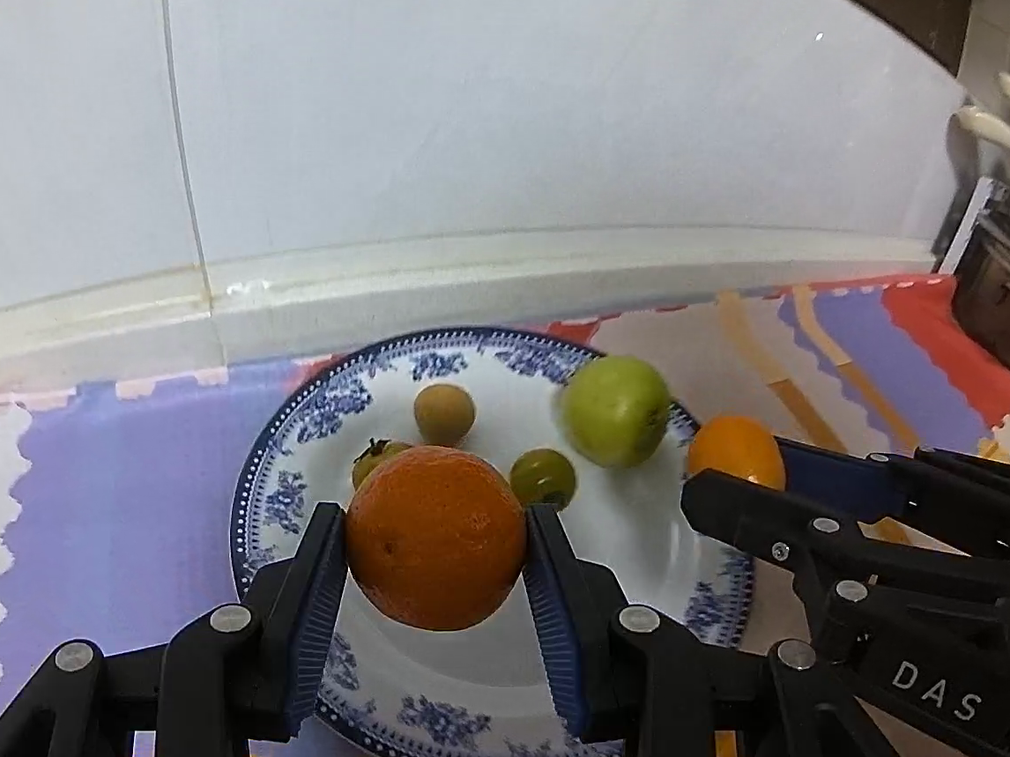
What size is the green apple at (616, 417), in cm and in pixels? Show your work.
Physical size ~ 4.8 cm
Endpoints: (616, 355), (616, 467)
Size in pixels = 467 - 355 = 112 px
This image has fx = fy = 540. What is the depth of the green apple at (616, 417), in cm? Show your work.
Distance from the camera = focal length * physical size / size in pixels = 540 * 4.8 / 112 = 23.1 cm
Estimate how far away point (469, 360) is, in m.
0.28
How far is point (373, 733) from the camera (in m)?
0.14
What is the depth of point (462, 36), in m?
0.20
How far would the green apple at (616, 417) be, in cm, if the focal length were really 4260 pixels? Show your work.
Distance from the camera = focal length * physical size / size in pixels = 4260 * 4.8 / 112 = 182.6 cm
